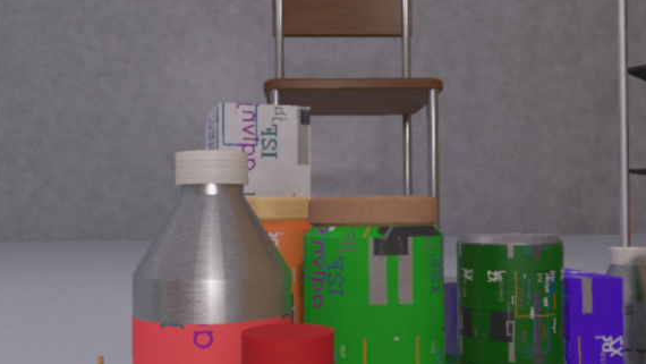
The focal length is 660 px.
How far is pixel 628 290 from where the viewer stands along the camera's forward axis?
1.744ft

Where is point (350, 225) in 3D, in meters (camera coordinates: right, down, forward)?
(0.013, 0.021, 0.321)

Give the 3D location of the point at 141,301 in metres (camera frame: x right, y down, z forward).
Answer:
(-0.070, 0.046, 0.252)

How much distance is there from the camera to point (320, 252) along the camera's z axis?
1.071 feet

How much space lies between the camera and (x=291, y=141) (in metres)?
0.485

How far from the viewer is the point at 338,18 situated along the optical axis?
2001 mm

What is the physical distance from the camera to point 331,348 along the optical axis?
20.6 centimetres

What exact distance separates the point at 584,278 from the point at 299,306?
0.211m

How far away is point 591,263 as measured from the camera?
1.691 m

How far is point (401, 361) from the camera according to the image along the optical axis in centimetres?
31.3

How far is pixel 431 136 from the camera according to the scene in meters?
1.599

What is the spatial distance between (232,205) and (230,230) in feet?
0.040

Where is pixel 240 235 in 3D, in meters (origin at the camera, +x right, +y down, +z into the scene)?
(-0.032, 0.021, 0.256)

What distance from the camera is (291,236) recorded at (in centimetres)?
40.0
